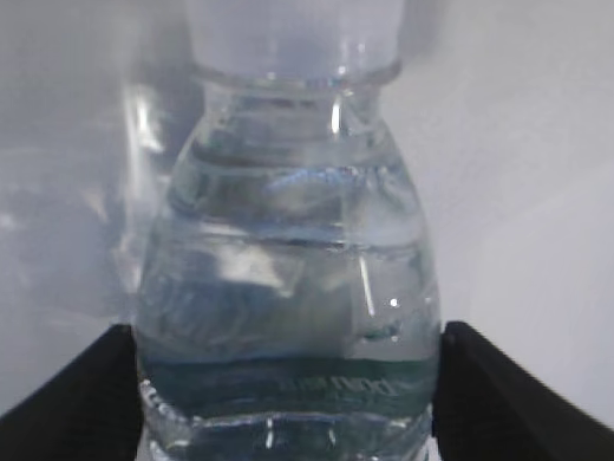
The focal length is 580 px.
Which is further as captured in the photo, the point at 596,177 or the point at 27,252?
the point at 596,177

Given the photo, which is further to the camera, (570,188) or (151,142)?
(570,188)

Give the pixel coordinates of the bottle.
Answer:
(288, 313)

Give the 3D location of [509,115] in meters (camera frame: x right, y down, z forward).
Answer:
(0.049, -0.028, 0.142)

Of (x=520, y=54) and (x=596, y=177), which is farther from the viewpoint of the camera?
(x=596, y=177)

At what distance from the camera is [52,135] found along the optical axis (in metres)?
0.113

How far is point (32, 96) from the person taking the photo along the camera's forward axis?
10.9 cm

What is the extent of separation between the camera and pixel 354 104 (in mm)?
129

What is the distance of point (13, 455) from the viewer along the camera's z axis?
72mm

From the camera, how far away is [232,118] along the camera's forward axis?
0.123m

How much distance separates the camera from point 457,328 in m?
0.114

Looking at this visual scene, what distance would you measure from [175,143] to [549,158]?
9.6 centimetres

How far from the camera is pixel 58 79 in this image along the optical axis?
4.28 inches

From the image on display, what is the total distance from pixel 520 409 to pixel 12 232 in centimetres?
10.2

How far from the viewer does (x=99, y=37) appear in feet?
0.351

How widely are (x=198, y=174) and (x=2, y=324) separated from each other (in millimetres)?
56

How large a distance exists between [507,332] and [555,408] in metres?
0.099

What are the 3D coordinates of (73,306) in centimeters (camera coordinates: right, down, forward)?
(-5.4, 1.8, 13.3)
